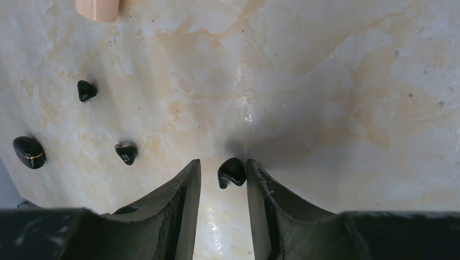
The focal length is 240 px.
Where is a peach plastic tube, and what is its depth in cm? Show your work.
Location: (91, 11)
Edge pixels: (77, 11), (117, 11)
Apparent size = 117 - 77 = 40 px
Physical size ≈ 2.4 cm
Depth = focal length · physical size / apparent size = 240 · 2.4 / 40 = 14.4 cm
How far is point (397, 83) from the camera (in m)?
0.10
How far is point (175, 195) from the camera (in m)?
0.09
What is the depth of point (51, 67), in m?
0.25
